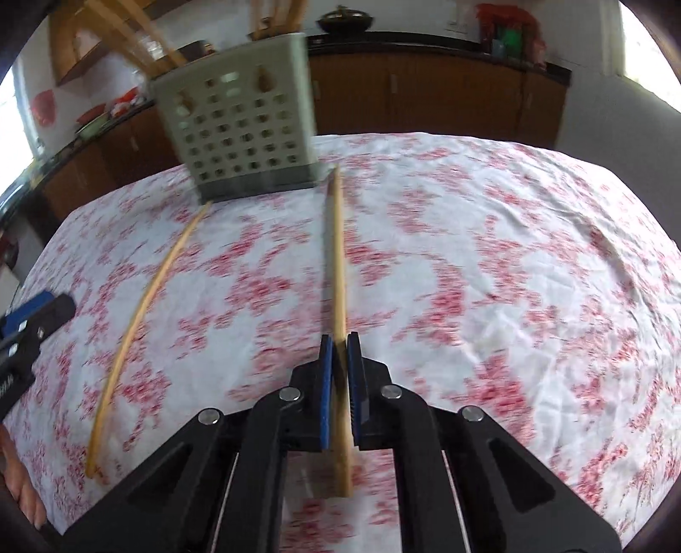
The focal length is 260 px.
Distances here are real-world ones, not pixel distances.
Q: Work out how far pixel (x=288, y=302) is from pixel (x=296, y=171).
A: 0.131 metres
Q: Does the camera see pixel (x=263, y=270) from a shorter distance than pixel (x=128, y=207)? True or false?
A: true
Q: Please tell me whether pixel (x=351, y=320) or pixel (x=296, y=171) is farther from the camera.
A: pixel (x=296, y=171)
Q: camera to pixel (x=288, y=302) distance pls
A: 0.151 metres
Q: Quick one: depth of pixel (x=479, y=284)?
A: 0.146 metres
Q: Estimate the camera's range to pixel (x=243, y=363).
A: 0.127 metres
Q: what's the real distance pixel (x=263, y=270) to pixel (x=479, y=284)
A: 0.139 metres
